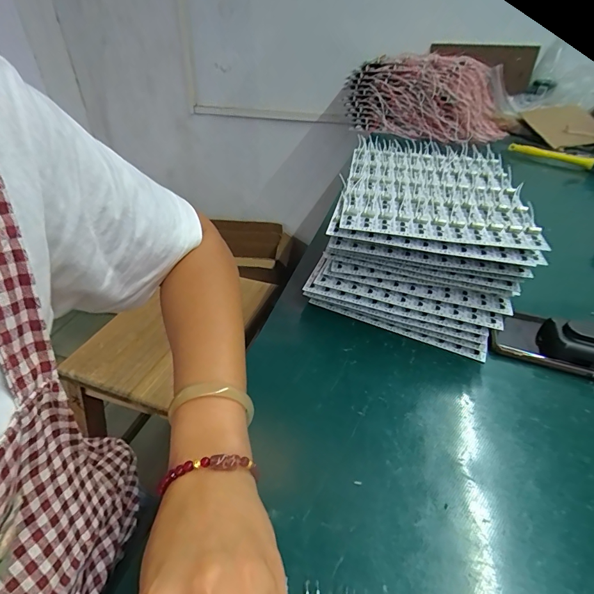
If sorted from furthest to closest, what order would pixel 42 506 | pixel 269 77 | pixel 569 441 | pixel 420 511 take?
pixel 269 77
pixel 569 441
pixel 420 511
pixel 42 506

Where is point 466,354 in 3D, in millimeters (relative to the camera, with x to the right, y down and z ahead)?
(178, 61, 389)

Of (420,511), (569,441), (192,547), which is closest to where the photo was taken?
(192,547)

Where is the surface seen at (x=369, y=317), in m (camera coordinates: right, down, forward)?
(0.081, 0.023, 0.416)

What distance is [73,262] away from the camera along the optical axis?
0.803 feet

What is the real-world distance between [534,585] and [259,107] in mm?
1434

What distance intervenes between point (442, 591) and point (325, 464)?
10.4cm

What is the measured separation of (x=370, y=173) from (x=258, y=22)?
1.005 m

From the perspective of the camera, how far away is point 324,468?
0.284 meters

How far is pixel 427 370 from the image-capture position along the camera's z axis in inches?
14.49

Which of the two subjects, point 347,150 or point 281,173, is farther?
point 281,173

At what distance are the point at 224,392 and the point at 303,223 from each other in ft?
4.440

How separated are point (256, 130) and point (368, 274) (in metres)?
1.179

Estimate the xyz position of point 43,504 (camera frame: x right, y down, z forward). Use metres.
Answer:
(-0.154, 0.126, 0.223)

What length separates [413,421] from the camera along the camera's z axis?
1.057ft

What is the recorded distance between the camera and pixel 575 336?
368mm

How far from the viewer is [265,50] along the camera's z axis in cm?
120.6

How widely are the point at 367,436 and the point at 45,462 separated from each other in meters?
0.227

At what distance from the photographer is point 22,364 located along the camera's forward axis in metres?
0.196

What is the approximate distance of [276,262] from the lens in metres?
1.499

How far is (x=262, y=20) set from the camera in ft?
3.788

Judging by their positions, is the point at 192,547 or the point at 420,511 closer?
the point at 192,547
